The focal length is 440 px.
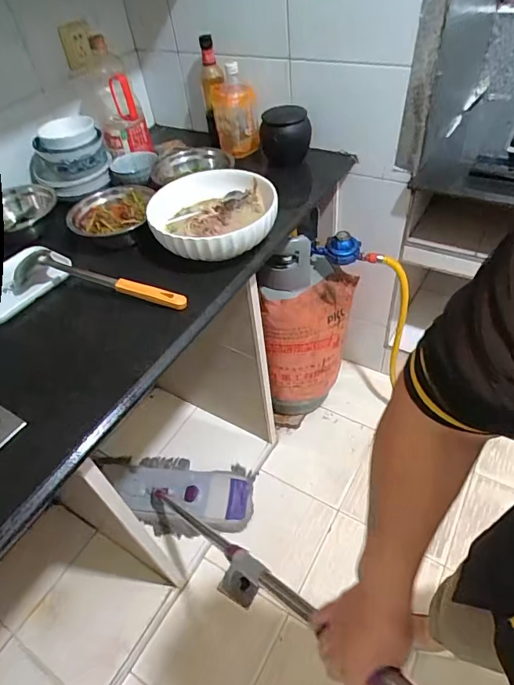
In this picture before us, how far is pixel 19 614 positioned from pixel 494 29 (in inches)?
75.78

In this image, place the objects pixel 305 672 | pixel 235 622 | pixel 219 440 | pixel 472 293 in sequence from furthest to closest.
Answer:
pixel 219 440 → pixel 235 622 → pixel 305 672 → pixel 472 293

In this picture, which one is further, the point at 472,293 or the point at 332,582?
the point at 332,582

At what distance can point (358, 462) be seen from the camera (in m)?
1.351

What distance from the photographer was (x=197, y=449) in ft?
4.543

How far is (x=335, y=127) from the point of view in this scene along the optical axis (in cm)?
131.9

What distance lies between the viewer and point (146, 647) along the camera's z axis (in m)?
1.044

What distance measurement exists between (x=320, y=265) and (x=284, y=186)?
0.268 metres

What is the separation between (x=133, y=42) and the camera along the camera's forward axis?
1.217m

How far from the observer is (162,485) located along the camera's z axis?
50.26 inches

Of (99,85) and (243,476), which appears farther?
(243,476)

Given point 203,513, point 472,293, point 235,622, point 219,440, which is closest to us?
point 472,293

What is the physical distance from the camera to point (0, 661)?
41.22 inches

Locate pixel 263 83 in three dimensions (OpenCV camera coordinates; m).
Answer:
(0.016, -0.627, 1.059)

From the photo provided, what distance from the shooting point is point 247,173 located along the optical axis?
0.890 m

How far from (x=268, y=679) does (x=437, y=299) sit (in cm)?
126.5

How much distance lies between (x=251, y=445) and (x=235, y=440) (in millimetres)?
52

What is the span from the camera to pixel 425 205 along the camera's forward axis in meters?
1.037

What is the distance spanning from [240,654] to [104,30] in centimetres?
165.1

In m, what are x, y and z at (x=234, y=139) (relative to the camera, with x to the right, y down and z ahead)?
(-0.056, -0.510, 1.103)

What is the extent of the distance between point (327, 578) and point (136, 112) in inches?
49.65

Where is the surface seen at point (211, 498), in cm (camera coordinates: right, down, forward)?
(-13.0, 44.2, 124.3)

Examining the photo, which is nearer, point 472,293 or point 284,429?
point 472,293
